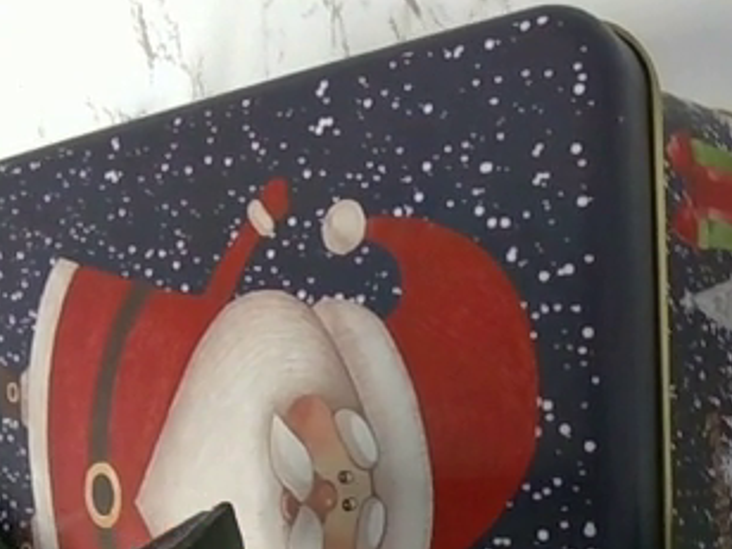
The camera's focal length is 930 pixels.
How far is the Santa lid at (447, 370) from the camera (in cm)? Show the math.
Real size ≈ 5.1 cm
Endpoints: (383, 216), (505, 508)
Size in pixels = √((505 − 383)² + (508 − 216)²) = 316 px
Distance from the camera = focal length × real size / size in pixels = 930 × 5.1 / 316 = 15.0 cm
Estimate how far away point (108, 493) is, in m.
0.189
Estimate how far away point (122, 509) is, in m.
0.186
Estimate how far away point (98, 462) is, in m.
0.190
